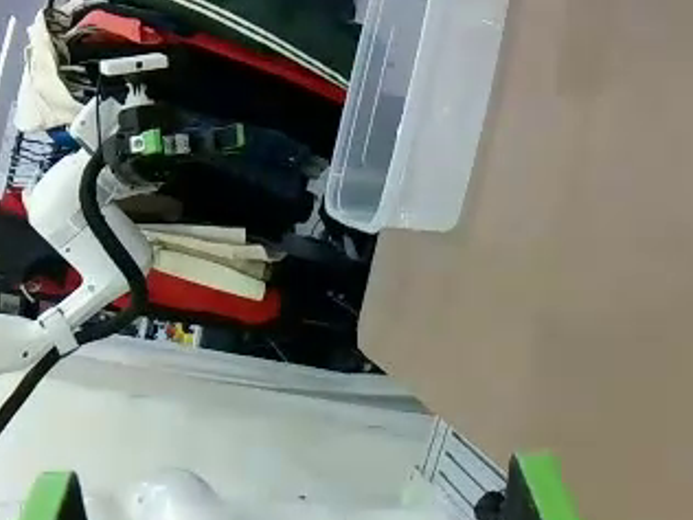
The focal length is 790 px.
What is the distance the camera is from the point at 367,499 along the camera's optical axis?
2146 millimetres

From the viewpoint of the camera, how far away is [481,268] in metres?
0.80

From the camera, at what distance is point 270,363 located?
2384 mm

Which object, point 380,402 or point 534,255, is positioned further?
point 380,402

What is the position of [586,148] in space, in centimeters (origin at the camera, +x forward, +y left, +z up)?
(66.5, -21.0, 9.7)

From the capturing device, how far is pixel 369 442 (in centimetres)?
212.5

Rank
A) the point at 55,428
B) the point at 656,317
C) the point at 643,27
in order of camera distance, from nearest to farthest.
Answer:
the point at 656,317
the point at 643,27
the point at 55,428

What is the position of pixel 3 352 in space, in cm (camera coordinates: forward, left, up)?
(84.4, 39.1, -10.7)

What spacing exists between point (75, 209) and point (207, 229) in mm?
1139

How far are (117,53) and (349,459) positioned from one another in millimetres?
1232

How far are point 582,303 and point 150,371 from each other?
1541mm

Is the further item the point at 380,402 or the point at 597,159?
the point at 380,402

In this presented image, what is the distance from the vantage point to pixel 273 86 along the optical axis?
196.8 cm

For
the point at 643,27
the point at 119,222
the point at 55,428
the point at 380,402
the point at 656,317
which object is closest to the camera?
the point at 656,317

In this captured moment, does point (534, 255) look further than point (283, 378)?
No

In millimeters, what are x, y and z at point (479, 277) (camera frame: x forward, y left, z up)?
(805, -136, -18)

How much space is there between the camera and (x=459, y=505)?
98.3 centimetres

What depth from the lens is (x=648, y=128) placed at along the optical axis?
0.58 meters

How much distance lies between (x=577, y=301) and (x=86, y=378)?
153.5 centimetres

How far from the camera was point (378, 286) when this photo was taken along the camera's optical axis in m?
1.06

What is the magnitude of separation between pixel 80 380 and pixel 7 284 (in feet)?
1.32

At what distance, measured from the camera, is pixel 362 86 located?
96.9cm

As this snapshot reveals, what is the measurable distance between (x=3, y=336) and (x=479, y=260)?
1.763ft
